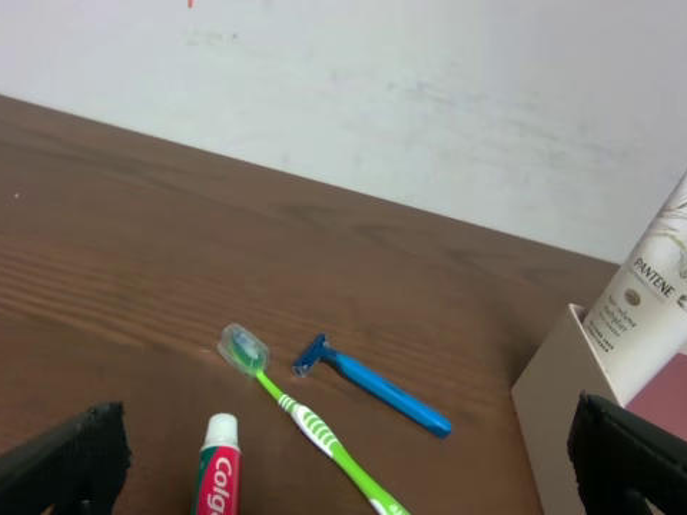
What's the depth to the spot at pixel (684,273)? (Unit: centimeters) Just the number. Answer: 25.4
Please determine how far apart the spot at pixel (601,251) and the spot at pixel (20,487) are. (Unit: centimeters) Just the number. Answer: 71.8
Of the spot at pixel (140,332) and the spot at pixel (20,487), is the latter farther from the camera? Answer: nope
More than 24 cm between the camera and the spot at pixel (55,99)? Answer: yep
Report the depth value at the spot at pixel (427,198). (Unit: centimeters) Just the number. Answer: 62.5
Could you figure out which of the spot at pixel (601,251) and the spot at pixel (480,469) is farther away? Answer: spot at pixel (601,251)
